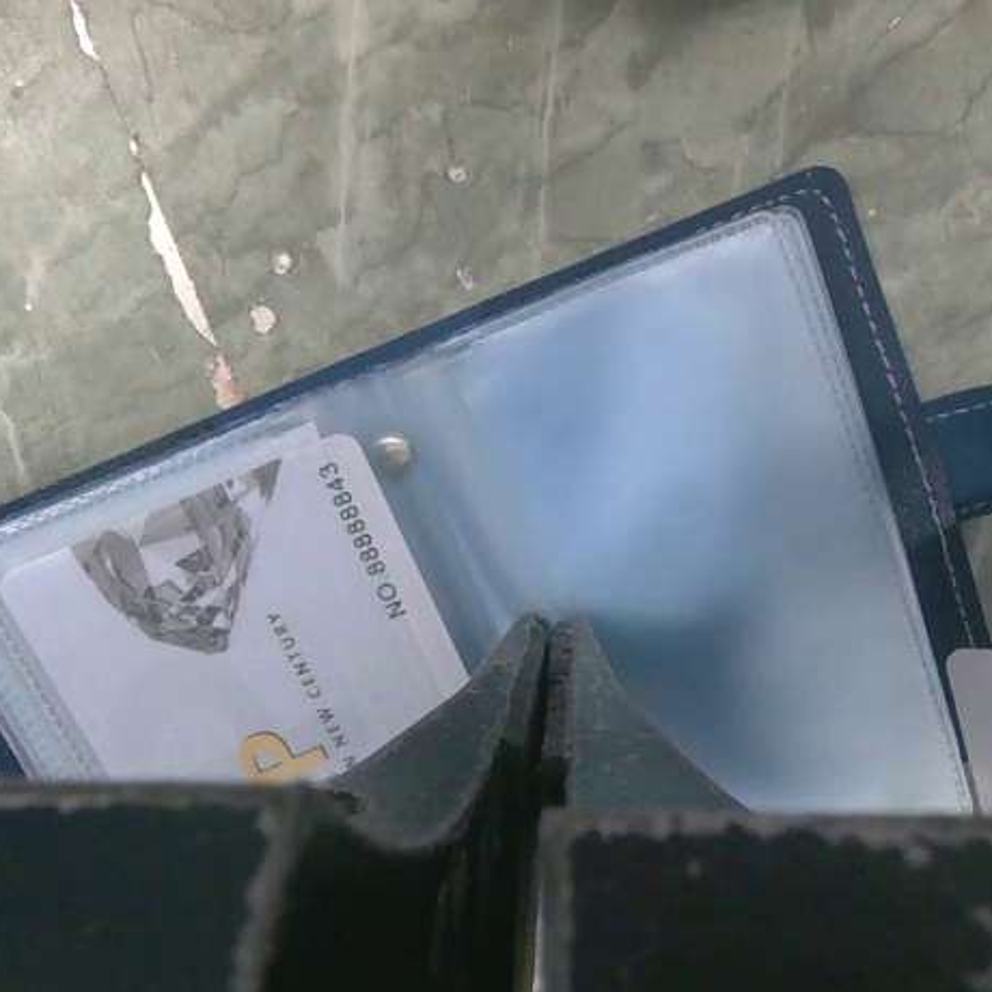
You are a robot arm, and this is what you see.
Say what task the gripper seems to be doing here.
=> The gripper seems to be handling cards around an open holder with clear plastic sleeves, perhaps putting one in or taking one out.
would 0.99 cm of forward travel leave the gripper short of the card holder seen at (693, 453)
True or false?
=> true
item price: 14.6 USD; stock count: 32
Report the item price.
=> The item price is 14.6 USD.
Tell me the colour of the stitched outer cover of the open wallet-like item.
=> The outer cover is dark blue.
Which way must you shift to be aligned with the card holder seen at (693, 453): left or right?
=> right
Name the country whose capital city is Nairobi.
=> Kenya
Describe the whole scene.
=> An open, dark blue holder with clear plastic sleeves lies on a worn, greenish-grey surface with cracks and pale chips. A white card with a diamond picture shows in the left sleeve, and the edge of another pale card is visible at the far right. The dark jaws of a gripper cover the bottom of the view.
